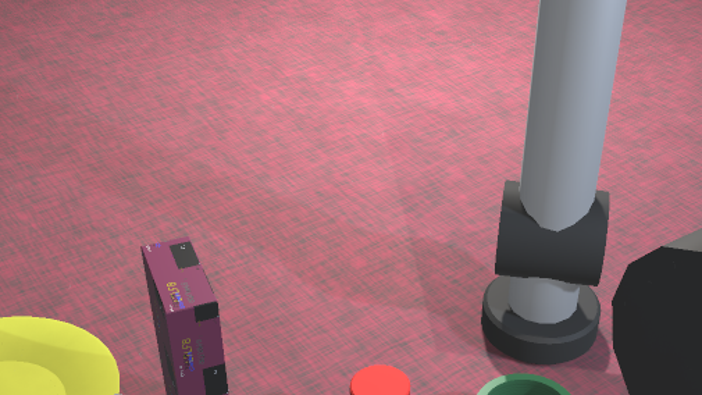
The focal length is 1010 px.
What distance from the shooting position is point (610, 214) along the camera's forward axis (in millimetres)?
1171

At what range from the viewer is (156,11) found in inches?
64.36

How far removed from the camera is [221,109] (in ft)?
4.53

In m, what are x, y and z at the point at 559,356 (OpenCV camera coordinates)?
(0.201, 0.153, 0.953)

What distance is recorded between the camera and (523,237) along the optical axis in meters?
0.90

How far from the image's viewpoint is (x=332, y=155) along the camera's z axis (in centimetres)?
128.4

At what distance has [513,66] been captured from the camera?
148.6cm

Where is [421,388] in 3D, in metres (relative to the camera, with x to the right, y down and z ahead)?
(0.066, 0.180, 0.940)

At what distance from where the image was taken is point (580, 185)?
2.860ft

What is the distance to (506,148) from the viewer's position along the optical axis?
51.02 inches

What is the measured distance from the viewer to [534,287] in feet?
3.09
